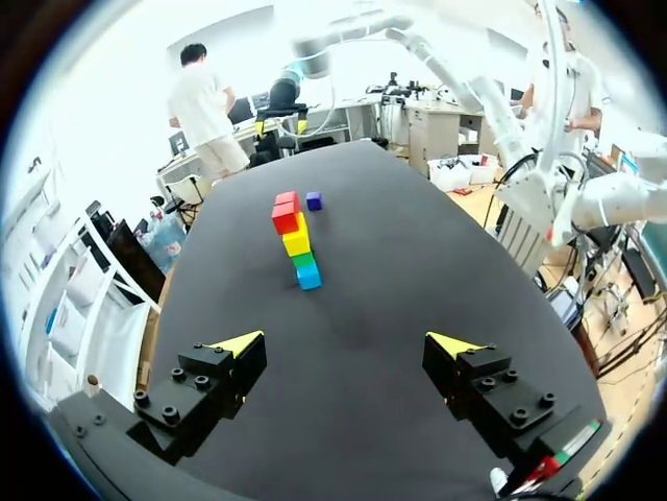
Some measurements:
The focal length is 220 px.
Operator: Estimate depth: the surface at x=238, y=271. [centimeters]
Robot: 38.2
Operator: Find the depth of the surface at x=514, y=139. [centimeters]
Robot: 46.3
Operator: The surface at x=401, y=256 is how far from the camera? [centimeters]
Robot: 36.0
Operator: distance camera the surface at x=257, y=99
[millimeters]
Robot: 2283
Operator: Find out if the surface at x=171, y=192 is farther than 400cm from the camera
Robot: no
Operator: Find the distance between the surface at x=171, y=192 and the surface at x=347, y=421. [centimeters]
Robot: 233.8
